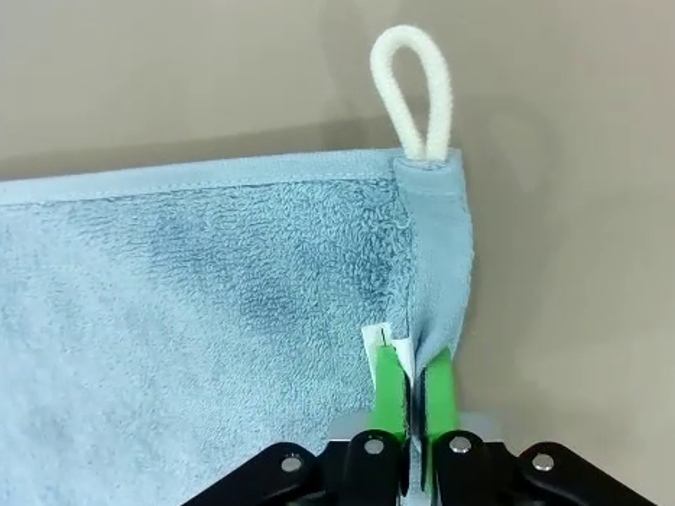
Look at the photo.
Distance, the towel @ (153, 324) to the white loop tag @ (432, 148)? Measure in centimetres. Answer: 10
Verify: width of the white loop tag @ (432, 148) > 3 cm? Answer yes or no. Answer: no
